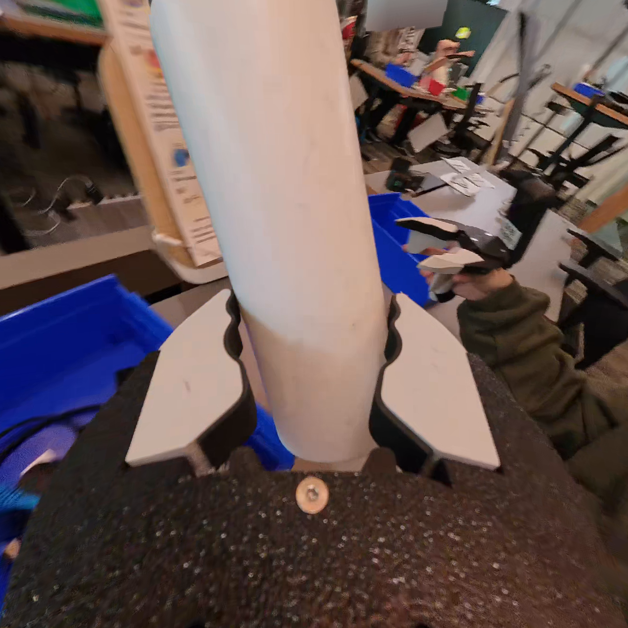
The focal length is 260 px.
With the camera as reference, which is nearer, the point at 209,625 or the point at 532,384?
the point at 209,625

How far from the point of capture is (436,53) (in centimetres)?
369.5

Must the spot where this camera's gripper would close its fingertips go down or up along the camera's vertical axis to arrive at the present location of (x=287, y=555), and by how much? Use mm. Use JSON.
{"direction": "down", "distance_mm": 49}

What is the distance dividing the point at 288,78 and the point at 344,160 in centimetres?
2.9

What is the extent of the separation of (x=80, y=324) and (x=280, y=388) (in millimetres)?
309

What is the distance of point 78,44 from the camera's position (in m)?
1.026

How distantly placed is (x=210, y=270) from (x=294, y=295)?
1.392 feet

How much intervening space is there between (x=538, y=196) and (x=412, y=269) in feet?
0.792

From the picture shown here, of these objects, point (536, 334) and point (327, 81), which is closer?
point (327, 81)

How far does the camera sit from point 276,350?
113 millimetres

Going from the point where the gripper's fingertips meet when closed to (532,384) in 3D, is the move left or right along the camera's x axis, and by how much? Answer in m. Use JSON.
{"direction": "right", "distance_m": 0.338}

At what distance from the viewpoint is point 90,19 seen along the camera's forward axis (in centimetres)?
105.9

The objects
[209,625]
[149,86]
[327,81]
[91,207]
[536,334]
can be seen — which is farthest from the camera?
[91,207]

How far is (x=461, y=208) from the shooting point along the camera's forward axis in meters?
1.077

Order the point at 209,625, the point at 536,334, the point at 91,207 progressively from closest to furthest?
the point at 209,625
the point at 536,334
the point at 91,207

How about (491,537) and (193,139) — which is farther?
(193,139)

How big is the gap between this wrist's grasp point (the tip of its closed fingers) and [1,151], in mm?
2350

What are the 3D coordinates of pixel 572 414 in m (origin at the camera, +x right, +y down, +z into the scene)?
(0.394, 0.154, 0.402)

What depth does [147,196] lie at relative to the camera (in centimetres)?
29.0

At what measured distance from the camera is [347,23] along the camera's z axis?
11.692ft

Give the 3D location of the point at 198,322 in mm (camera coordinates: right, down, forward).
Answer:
(-44, 3, 100)

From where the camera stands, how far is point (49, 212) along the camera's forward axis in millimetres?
1312

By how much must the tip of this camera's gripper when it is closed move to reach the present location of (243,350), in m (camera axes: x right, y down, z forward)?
(-0.108, 0.068, 0.266)

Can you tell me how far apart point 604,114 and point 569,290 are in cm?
139.3

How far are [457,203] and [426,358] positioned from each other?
4.087ft

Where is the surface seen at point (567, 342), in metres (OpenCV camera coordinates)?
(1.010, 0.113, 1.051)

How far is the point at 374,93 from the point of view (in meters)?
2.832
